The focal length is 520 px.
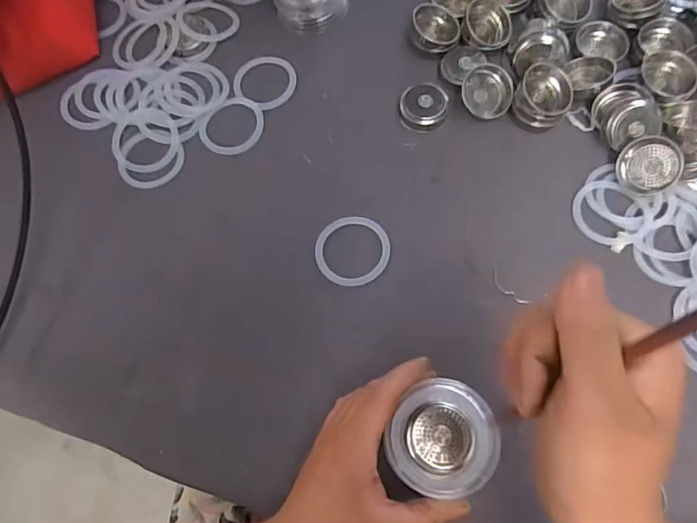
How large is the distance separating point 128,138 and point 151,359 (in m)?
0.206

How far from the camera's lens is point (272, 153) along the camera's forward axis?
44.5 centimetres

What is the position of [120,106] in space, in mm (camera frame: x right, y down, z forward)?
(-208, -142, 469)

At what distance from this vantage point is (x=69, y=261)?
1.349 feet

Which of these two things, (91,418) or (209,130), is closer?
(91,418)

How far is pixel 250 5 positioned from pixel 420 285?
0.334 metres

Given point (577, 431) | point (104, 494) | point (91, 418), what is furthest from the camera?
point (104, 494)

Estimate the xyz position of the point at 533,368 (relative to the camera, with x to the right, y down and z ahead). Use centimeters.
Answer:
(7.0, 4.0, 19.9)

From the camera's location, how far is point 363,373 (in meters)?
0.385

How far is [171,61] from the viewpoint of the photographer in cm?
48.8

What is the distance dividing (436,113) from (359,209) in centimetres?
11.4

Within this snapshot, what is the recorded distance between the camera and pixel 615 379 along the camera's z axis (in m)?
0.177

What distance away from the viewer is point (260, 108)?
0.464 meters

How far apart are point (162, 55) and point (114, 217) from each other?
0.171 meters

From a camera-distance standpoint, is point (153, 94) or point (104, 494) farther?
point (104, 494)

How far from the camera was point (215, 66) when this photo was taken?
488mm

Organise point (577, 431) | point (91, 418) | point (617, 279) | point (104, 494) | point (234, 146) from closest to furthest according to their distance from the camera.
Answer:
point (577, 431)
point (91, 418)
point (617, 279)
point (234, 146)
point (104, 494)

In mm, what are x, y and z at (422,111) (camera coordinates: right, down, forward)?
(64, -130, 454)

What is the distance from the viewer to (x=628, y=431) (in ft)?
0.580

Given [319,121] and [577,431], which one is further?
[319,121]

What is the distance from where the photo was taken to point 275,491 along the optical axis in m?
0.353

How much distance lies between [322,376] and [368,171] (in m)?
0.176

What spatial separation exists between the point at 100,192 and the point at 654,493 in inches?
16.86
